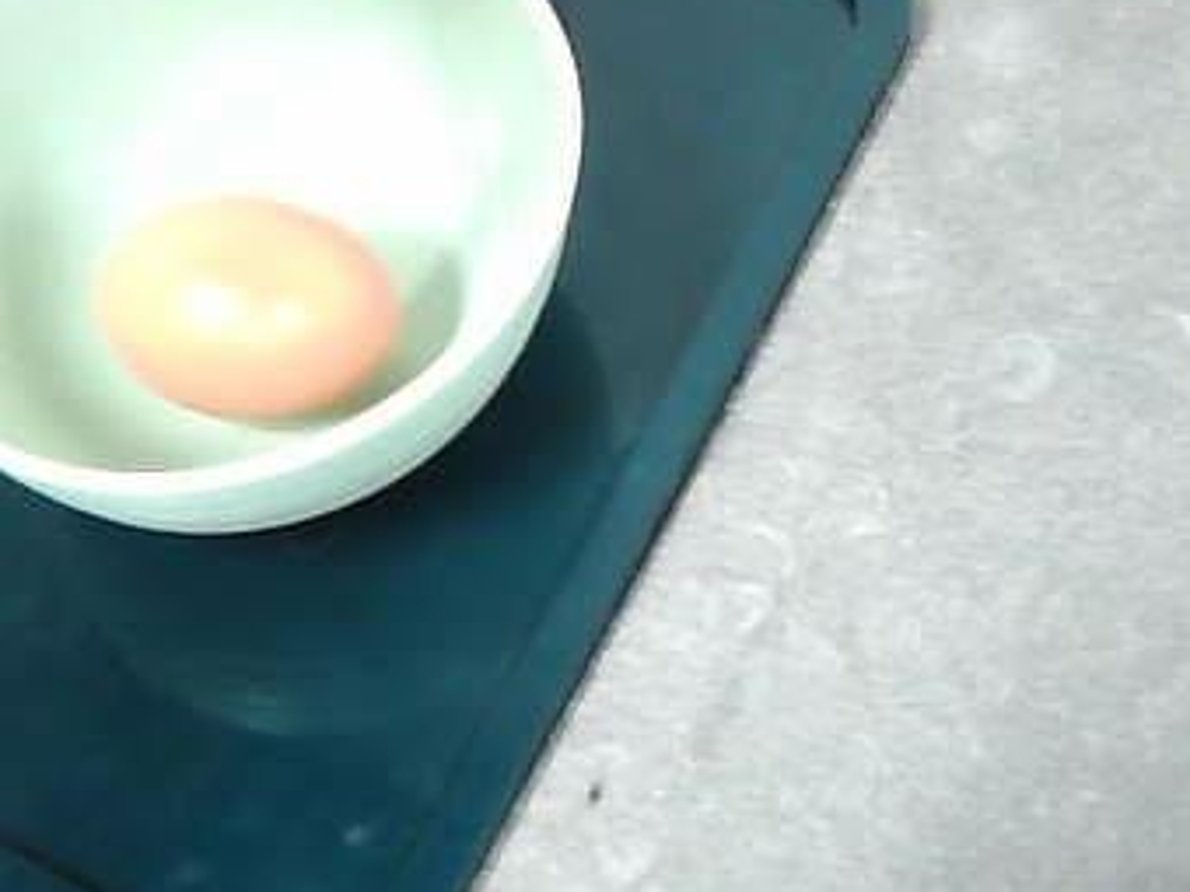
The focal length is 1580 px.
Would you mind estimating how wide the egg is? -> 6.0 cm
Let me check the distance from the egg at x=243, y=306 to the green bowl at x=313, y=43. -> 6.7 cm
